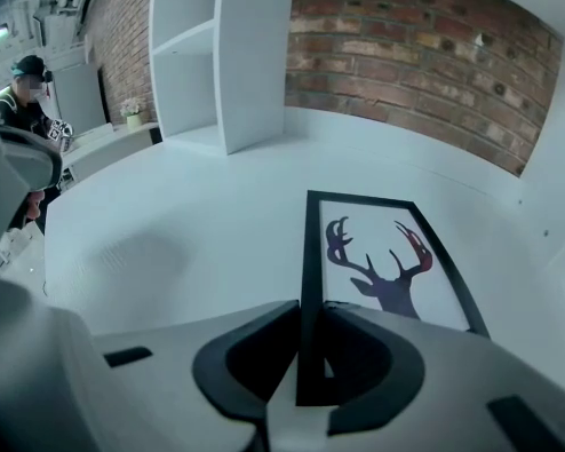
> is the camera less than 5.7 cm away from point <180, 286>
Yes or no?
no
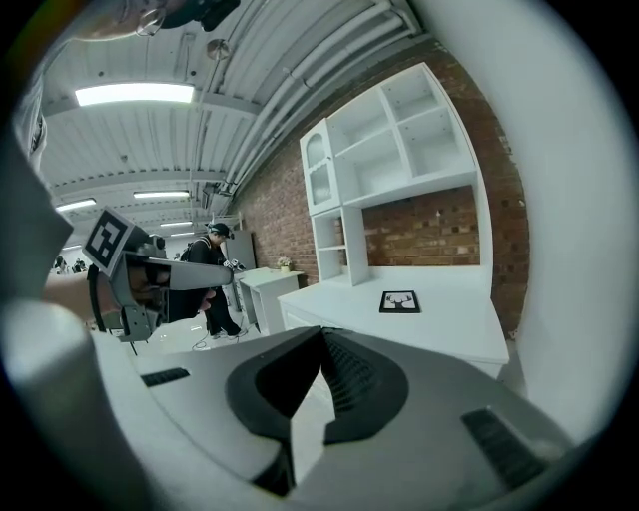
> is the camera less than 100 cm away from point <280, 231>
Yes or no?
no
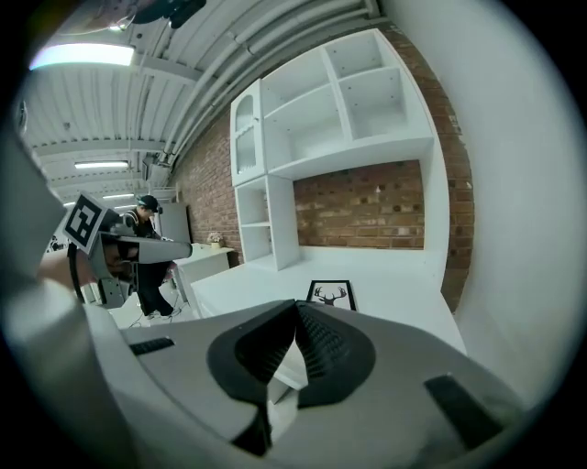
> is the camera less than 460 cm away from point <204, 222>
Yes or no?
yes
